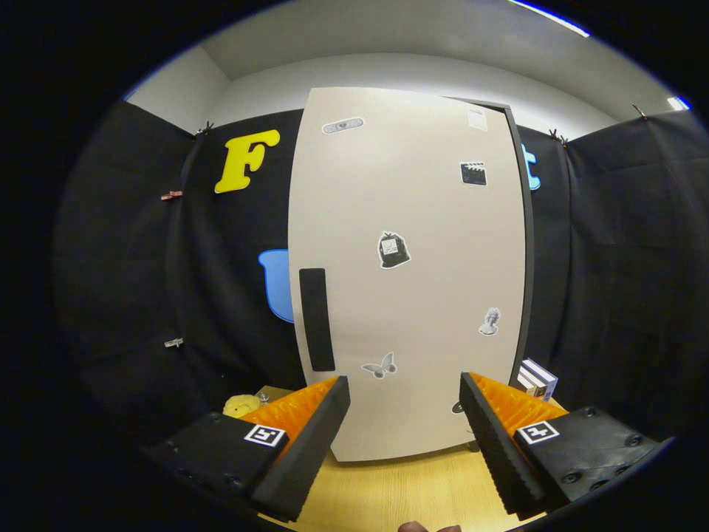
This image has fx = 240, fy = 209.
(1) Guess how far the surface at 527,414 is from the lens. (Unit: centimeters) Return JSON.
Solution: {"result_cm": 6.3}
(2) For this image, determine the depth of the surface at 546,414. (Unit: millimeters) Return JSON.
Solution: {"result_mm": 57}
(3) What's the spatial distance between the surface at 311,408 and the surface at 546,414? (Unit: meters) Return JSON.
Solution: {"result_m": 0.109}
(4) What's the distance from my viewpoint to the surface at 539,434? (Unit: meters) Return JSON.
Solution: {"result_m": 0.042}
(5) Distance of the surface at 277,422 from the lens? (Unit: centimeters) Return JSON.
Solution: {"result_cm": 8.2}
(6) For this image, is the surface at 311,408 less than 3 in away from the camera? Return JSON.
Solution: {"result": false}
